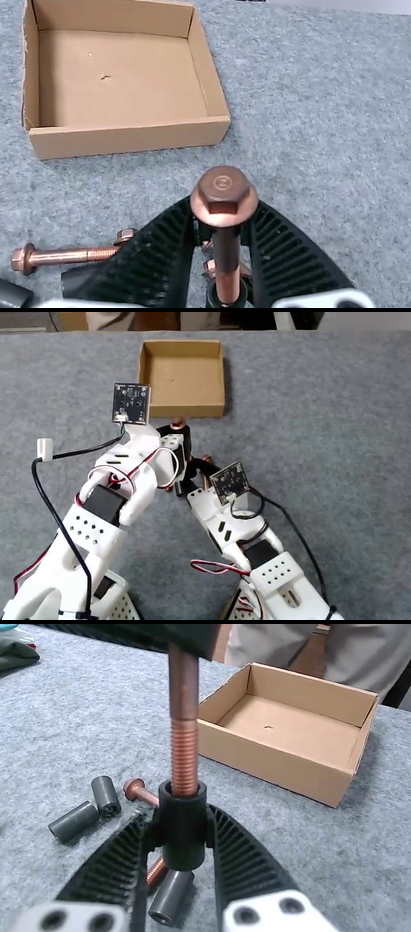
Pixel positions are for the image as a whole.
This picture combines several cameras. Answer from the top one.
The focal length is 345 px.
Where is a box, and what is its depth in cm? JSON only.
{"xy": [115, 72], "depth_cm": 36.0}
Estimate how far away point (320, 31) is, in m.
0.500
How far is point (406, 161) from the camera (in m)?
0.390
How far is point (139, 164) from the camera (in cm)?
31.0
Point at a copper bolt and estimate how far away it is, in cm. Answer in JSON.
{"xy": [222, 225], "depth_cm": 11.3}
